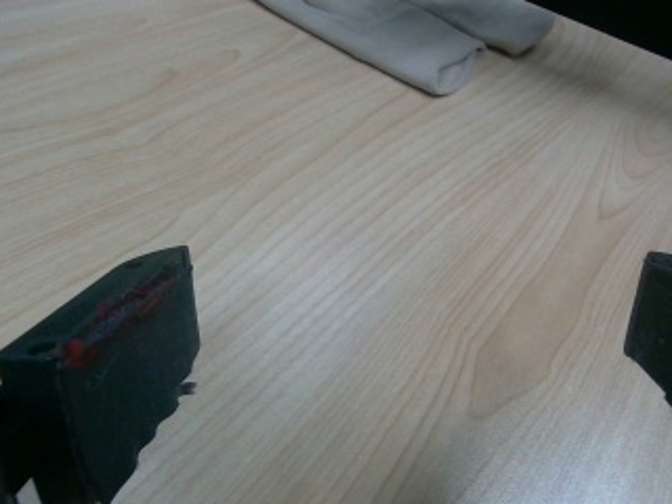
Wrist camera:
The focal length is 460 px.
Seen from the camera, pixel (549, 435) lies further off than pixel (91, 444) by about 7 centimetres.
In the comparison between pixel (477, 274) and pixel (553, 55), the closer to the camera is pixel (477, 274).
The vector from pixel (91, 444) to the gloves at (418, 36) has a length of 31 centimetres.
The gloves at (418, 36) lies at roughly 31 centimetres from the camera.
